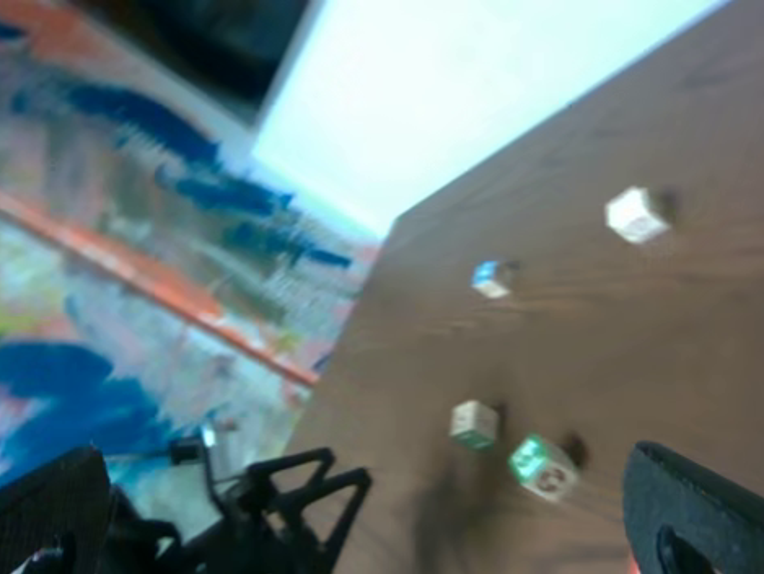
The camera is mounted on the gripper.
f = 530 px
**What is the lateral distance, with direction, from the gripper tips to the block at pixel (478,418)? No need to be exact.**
My estimate is 4 inches right.

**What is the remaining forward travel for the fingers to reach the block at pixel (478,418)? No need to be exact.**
Around 12 inches forward.

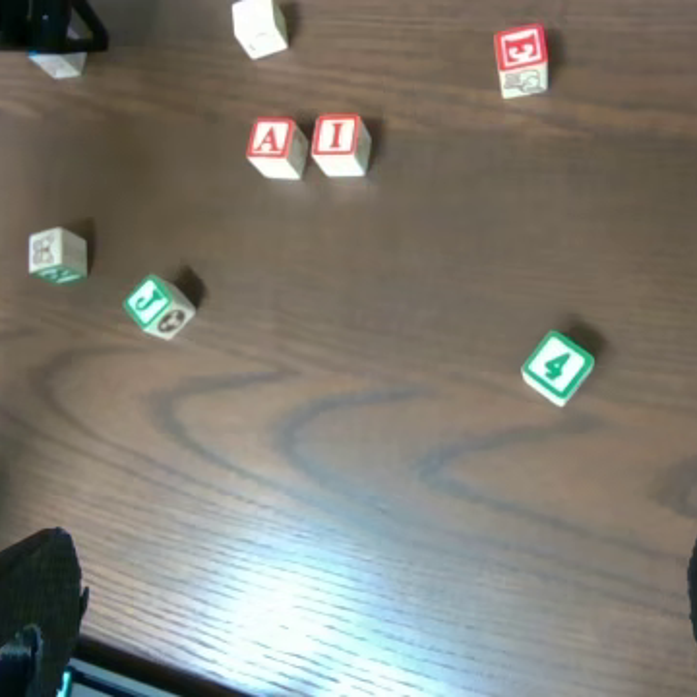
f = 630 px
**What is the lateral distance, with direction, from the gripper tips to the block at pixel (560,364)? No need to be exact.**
My estimate is 4 inches right.

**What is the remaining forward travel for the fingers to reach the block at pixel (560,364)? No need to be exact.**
Around 9 inches forward.

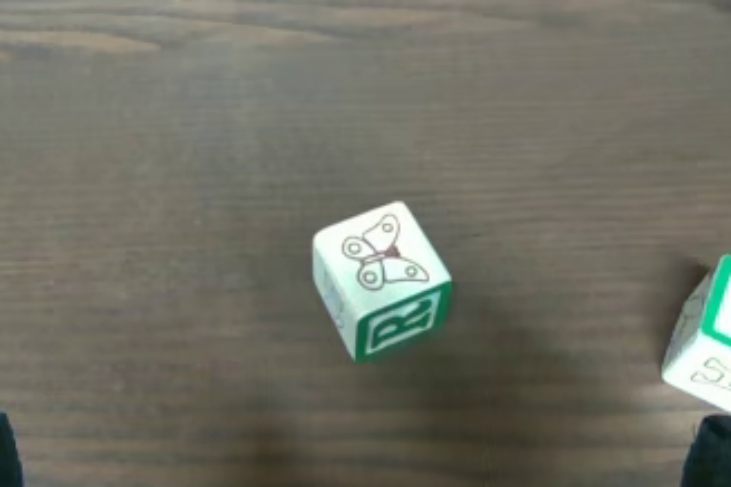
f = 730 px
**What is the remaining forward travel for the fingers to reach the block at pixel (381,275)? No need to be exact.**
Around 4 inches forward.

